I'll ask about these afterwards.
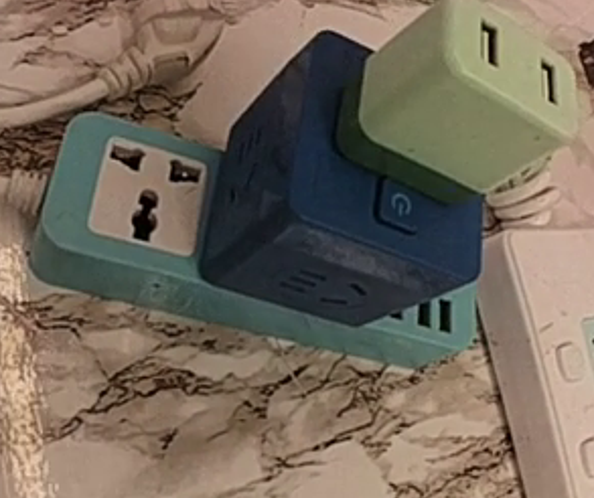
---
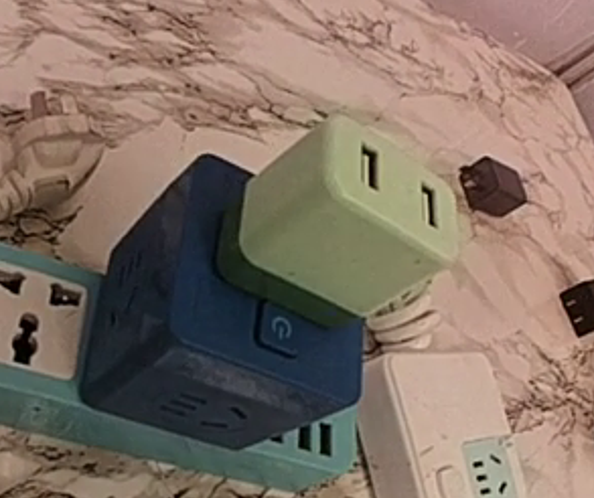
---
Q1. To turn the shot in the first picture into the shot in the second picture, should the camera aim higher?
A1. Yes.

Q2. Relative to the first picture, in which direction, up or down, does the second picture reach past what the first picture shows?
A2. Up.

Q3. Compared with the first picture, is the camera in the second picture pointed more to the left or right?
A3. Right.

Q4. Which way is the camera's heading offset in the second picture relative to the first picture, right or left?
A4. Right.

